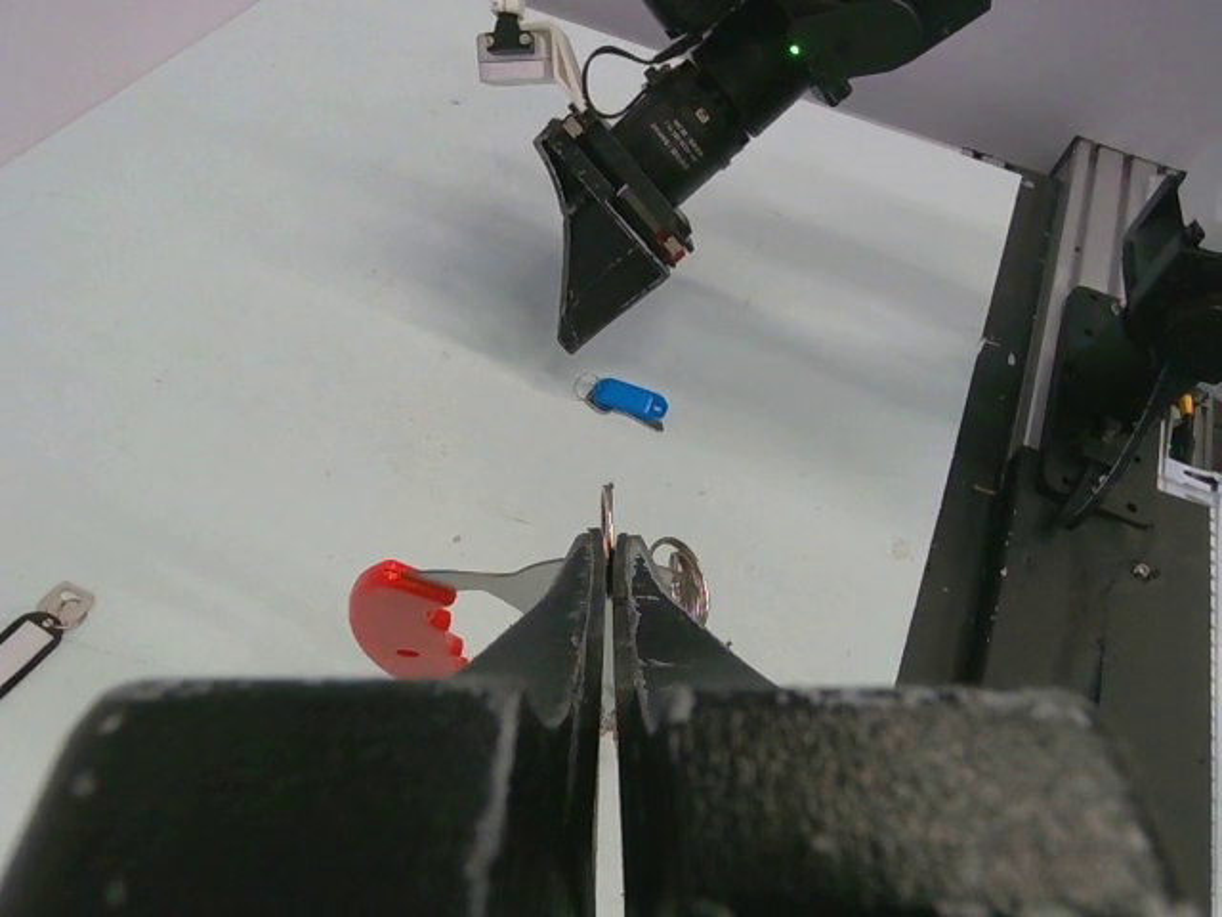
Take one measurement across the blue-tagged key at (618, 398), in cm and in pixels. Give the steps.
Physical span: about 5.1 cm
Opposite edges: (589, 389), (665, 414)
Apparent span = sqrt((665 - 589)^2 + (414 - 389)^2) = 80 px
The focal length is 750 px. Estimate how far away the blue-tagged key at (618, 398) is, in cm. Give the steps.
Depth = focal length * physical span / apparent span = 750 * 5.1 / 80 = 47.8 cm
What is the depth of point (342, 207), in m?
0.553
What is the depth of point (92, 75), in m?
0.576
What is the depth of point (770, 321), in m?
0.527
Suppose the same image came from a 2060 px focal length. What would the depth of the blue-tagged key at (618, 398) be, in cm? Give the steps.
Depth = focal length * physical span / apparent span = 2060 * 5.1 / 80 = 131.3 cm
